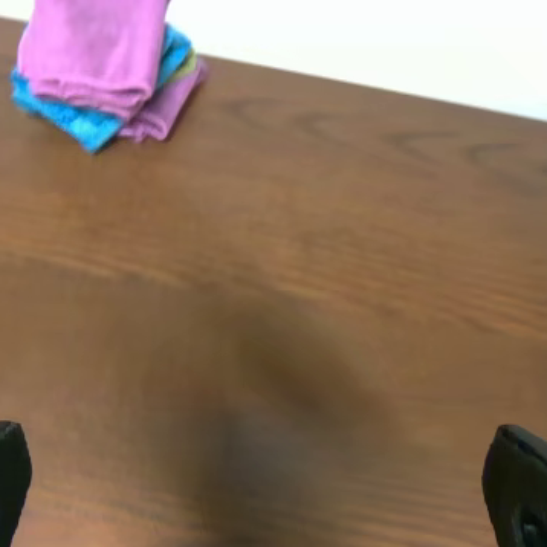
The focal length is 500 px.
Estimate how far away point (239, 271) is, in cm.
43.4
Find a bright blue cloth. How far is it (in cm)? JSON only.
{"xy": [90, 126], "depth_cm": 45.9}
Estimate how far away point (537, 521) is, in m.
0.080
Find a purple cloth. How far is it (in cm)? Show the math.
Pixel: (93, 35)
Endpoints: (22, 37), (159, 60)
Apparent span = sqrt((159 - 22)^2 + (60 - 37)^2) = 139 px
True span ≈ 12.0 cm
Depth = focal length * true span / apparent span = 500 * 12.0 / 139 = 43.2 cm
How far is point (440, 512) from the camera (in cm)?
34.2
